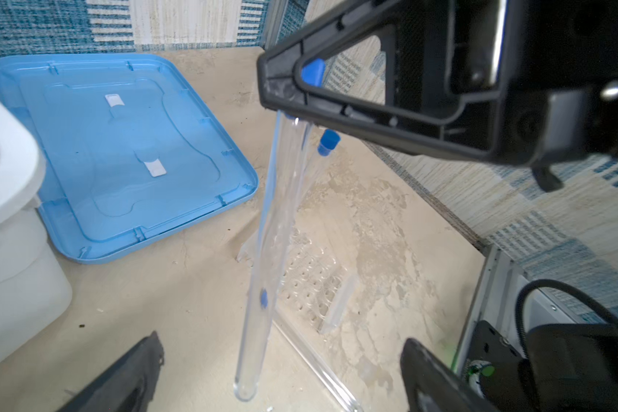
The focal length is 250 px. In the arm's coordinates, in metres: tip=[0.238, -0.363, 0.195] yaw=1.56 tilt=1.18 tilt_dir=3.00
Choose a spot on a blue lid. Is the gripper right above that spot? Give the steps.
Blue lid: pixel (147, 168)
Going straight down, the gripper lands at: (217, 400)
Error right in the image: about -0.130 m
Error up in the image: about 0.233 m
Image right, in the arm's axes = (cos(yaw), sin(yaw)) = (cos(1.56), sin(1.56)) = (0.011, 1.000)
Image up, in the arm's axes = (-sin(yaw), cos(yaw)) = (-1.000, 0.011)
Move = error right * image right + error up * image up = -0.130 * (0.011, 1.000) + 0.233 * (-1.000, 0.011) = (-0.234, -0.127) m
Target = tip + move = (0.238, -0.363) + (-0.234, -0.127) = (0.004, -0.490) m
Distance to move = sqrt((-0.234)^2 + (-0.127)^2) = 0.266 m
Lined up (within 0.02 m)? 0.266 >= 0.02, so no
